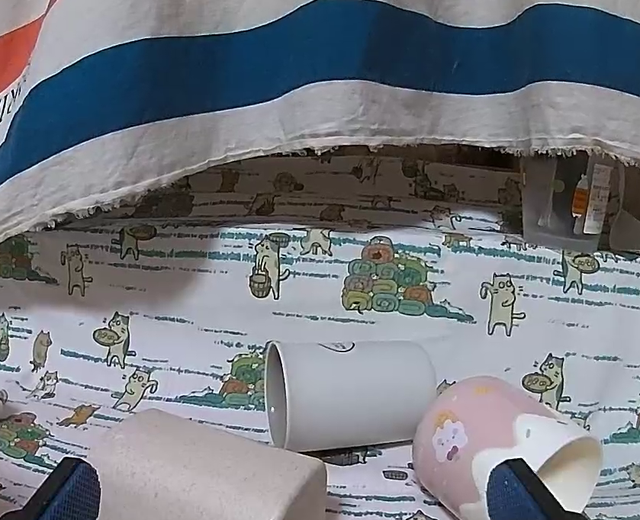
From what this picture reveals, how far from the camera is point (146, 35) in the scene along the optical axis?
0.973ft

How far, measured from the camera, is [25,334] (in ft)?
1.38

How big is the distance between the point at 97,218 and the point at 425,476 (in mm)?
385

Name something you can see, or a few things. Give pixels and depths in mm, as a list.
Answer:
- grey cup [348, 395]: 296 mm
- beige cup [211, 498]: 170 mm

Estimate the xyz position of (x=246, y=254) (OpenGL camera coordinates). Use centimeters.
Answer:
(-6.3, 0.5, -39.6)

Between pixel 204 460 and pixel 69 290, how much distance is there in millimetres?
311

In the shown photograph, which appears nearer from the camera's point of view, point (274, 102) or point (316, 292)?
point (274, 102)

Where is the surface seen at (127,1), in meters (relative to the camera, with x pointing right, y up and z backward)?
(-0.136, 0.196, -0.287)

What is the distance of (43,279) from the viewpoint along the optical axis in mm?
421

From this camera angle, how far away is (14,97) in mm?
371

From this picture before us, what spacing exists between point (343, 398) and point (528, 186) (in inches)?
9.68

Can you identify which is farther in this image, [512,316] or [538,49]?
[512,316]

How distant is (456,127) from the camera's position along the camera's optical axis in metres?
0.39

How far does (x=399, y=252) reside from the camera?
0.38 metres

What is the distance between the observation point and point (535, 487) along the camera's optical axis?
0.276 ft

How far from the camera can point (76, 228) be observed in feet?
1.39

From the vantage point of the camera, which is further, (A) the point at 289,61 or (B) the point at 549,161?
(B) the point at 549,161

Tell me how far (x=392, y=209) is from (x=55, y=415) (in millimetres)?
374
